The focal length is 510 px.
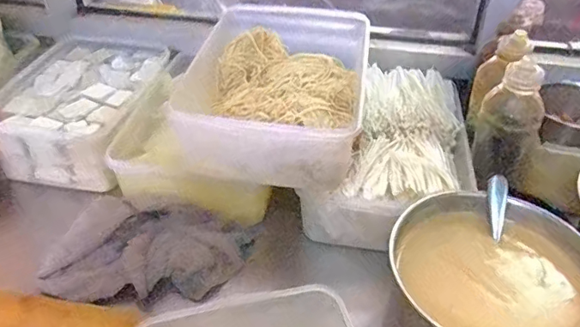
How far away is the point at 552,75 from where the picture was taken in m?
0.753

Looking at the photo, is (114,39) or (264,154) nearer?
(264,154)

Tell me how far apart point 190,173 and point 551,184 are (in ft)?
1.532

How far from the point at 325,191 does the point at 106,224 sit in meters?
0.268

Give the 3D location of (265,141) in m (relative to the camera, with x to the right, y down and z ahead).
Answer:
(-0.026, -0.024, 0.550)

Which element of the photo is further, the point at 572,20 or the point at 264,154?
the point at 572,20

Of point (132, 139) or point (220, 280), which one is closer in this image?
point (220, 280)

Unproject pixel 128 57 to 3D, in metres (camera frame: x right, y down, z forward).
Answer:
(-0.263, -0.172, 0.823)

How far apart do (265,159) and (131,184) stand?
18.6 centimetres

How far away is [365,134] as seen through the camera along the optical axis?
70.1 centimetres

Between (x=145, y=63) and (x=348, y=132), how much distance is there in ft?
1.381

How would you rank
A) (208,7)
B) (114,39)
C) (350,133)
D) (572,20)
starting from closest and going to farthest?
1. (350,133)
2. (114,39)
3. (208,7)
4. (572,20)

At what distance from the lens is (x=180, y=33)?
2.743 ft

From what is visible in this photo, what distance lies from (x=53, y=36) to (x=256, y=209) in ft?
1.665

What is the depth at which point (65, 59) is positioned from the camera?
2.648 ft

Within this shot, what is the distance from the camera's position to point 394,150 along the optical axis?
658mm

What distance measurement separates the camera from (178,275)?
0.579 metres

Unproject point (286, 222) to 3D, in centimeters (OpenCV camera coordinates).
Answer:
(-0.5, 7.3, 63.2)

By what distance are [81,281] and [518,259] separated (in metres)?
0.472

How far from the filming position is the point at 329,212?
1.986 ft

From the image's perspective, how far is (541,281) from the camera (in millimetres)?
504

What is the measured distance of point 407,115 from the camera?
711mm

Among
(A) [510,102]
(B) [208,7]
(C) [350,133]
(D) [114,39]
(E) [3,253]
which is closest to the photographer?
(C) [350,133]
